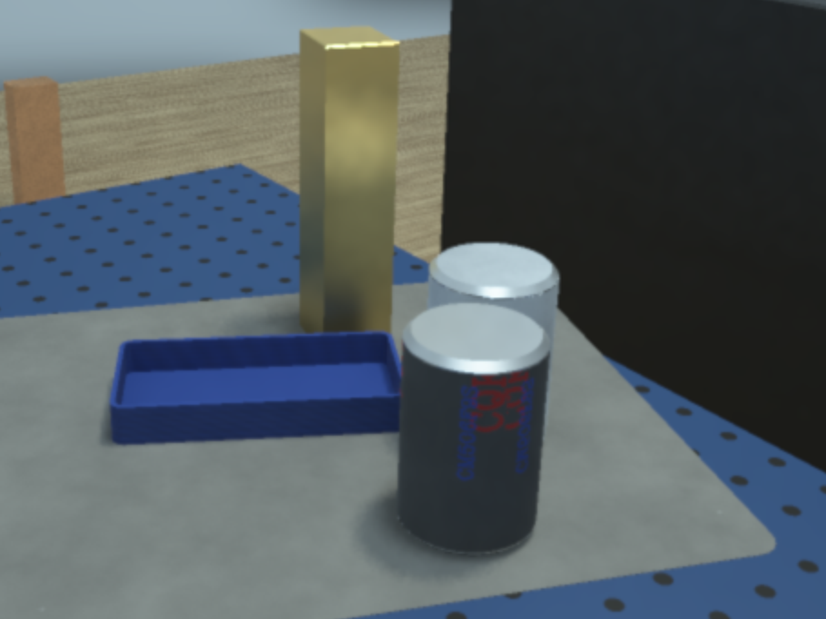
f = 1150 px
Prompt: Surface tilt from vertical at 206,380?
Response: Approx. 90 deg

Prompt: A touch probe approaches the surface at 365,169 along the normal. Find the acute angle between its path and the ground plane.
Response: Approx. 0 deg

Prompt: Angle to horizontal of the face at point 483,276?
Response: Approx. 1 deg

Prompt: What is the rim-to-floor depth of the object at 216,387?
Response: Approx. 2.2 cm

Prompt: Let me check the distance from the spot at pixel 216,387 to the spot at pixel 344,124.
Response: Approx. 18.6 cm

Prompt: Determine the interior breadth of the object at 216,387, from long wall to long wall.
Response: Approx. 8.1 cm

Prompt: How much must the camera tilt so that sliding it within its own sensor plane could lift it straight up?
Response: Approx. 25 deg

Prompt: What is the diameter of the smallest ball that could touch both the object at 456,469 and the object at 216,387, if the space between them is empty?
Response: Approx. 5.4 cm

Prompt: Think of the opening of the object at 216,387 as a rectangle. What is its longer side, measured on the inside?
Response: Approx. 17.0 cm

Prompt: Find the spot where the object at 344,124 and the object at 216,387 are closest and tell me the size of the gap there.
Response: Approx. 1.1 cm

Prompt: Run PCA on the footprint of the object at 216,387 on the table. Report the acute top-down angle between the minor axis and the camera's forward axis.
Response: Approx. 9 deg

